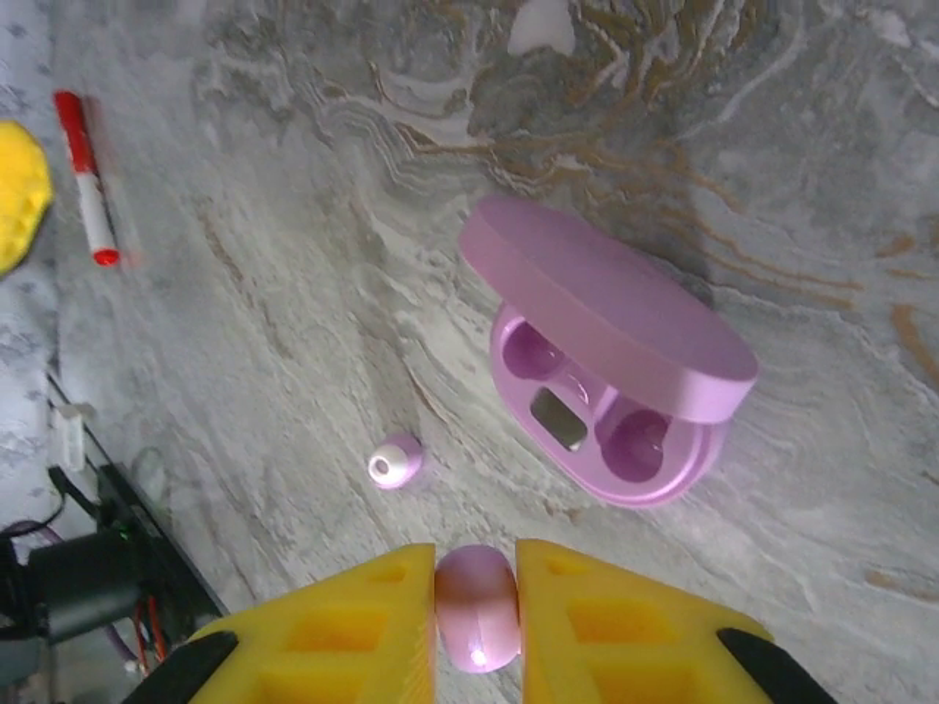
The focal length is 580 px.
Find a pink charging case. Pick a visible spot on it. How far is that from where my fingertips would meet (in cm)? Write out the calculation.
Where the fingertips would meet: at (477, 569), depth ≈ 9.3 cm
Pink charging case: at (627, 380), depth ≈ 8.3 cm
Forward = object depth - fingertip depth = 8.3 - 9.3 = -1.0 cm
Right of the fingertips ≈ 2.1 cm
Down from the fingertips ≈ -3.1 cm
Total distance = √(forward² + right² + down²) = √((-1.0)² + 2.1² + (-3.1)²) = 3.9 cm
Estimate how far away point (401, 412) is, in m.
0.20
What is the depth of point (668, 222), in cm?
12.7
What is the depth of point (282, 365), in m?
0.25
